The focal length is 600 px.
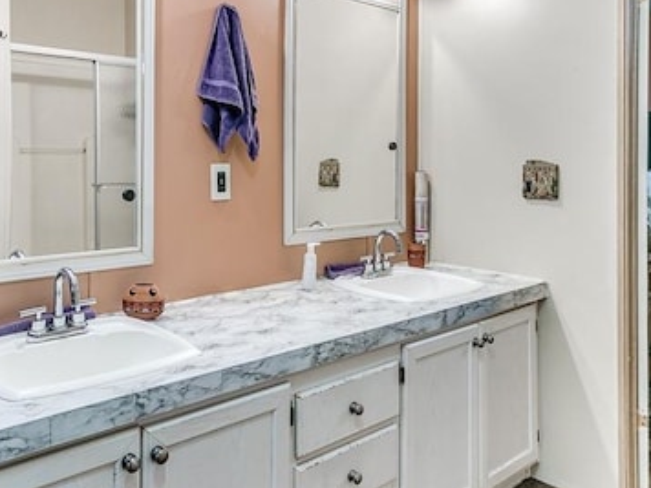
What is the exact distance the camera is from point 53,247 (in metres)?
1.66

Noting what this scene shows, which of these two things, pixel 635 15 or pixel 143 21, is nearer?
pixel 143 21

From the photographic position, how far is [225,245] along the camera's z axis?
6.86 ft

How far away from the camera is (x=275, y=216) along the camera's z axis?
2234 millimetres

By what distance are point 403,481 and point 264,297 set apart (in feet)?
2.27

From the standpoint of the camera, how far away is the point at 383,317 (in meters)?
1.87

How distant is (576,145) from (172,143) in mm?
1495

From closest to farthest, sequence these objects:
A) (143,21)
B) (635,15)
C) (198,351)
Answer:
(198,351)
(143,21)
(635,15)

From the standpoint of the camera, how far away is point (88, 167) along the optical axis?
5.61ft

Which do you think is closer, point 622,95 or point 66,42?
point 66,42

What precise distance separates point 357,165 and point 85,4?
127 centimetres

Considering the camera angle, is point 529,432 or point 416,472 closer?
point 416,472

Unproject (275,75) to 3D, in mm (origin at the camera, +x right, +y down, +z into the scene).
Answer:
(-188, -627, 2171)

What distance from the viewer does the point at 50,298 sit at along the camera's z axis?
1.67 m

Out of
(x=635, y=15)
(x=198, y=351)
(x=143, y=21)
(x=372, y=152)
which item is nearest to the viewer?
(x=198, y=351)

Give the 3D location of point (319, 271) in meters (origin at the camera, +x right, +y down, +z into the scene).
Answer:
(-0.03, 0.10, 2.40)

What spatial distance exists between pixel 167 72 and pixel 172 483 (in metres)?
1.19

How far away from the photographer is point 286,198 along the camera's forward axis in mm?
2258

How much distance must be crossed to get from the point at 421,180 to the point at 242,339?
1400 mm

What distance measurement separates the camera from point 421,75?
8.97 feet

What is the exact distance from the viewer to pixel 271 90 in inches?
85.2

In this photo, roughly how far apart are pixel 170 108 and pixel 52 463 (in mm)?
1128

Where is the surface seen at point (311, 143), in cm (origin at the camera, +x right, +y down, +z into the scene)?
(-6, -40, 234)
